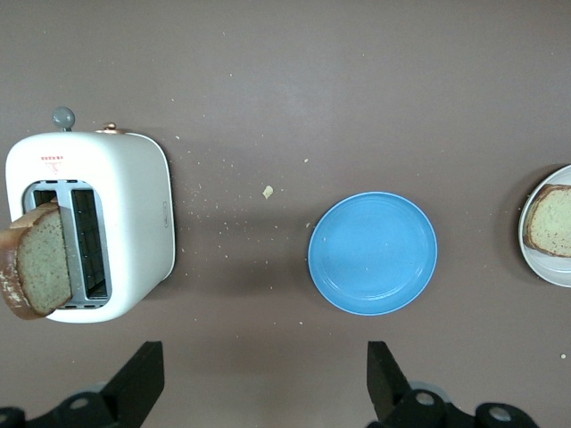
Q1. How much more forward travel do the fingers need to be level with the white toaster in inches? Digits only.
A1. 9.0

Q2. Where along the depth axis is the blue plate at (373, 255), counting from the camera in inches? Digits only.
A2. 21.7

Q3. how far left or right do the fingers have to go to be in line with the white toaster
(Unit: inches) Digits only. Count right as positive.
A3. -6.9

Q4. How far left or right of the fingertips is the blue plate in inches? Digits only. Count right as positive.
A4. 5.7

